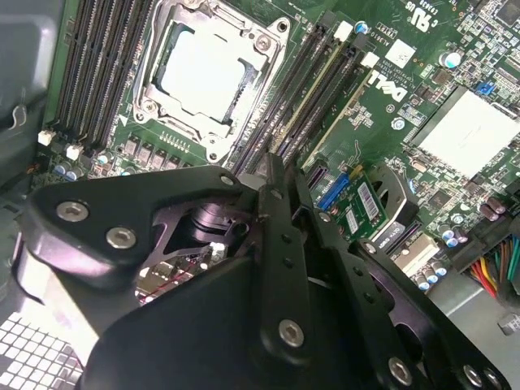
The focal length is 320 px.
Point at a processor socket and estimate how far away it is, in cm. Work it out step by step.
Location: (210, 61)
Endpoints: (141, 61), (262, 94)
Apparent size = √((262 - 141)² + (94 - 61)²) = 125 px
True size ≈ 7.8 cm
Depth = focal length × true size / apparent size = 320 × 7.8 / 125 = 20.0 cm
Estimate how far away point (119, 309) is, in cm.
6.8
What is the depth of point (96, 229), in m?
0.07
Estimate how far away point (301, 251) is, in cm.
9.4
